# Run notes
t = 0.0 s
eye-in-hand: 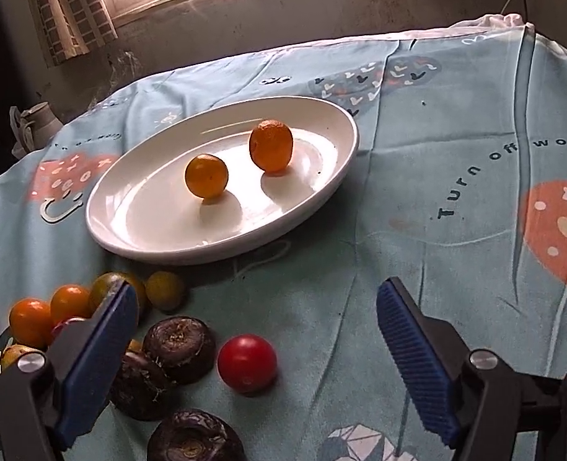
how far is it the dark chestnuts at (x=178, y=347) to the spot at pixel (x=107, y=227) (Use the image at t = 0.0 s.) approx 15.2 cm
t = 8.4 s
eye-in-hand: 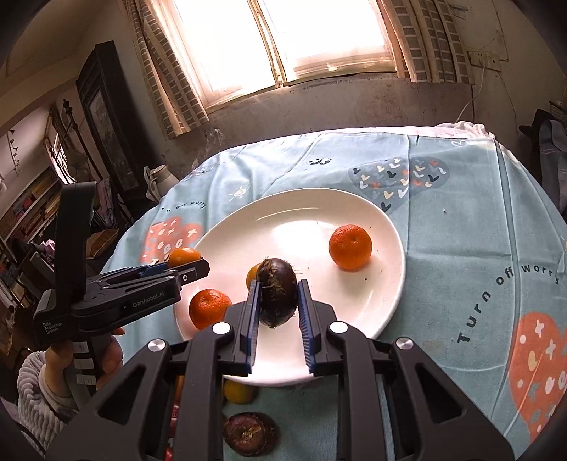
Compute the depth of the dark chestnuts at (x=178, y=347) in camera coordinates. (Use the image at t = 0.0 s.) Depth: 19.8 cm.
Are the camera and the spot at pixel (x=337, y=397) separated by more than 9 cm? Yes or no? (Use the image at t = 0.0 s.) yes
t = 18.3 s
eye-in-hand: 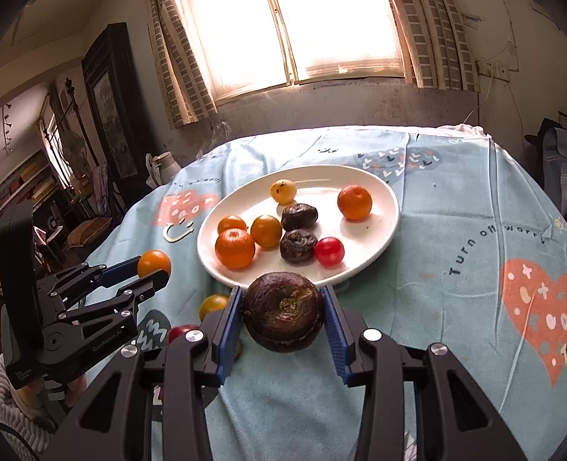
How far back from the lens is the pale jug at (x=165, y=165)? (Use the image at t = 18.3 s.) I'd estimate 100.6 cm.
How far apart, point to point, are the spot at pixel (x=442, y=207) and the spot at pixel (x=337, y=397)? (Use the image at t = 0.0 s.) approx 14.8 cm
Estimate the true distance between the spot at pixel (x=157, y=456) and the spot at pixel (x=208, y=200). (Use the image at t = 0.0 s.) 22.8 cm or so.
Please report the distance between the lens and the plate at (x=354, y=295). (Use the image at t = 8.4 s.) Maybe 19.3 cm.
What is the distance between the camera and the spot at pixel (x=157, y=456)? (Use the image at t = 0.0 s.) 14.5 cm, roughly.
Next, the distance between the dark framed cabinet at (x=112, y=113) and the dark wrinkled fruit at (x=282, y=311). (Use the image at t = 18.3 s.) Around 187.8 cm.
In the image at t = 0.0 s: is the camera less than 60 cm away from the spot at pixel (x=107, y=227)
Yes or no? yes
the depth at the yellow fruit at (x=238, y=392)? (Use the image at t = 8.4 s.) Around 14.1 cm.
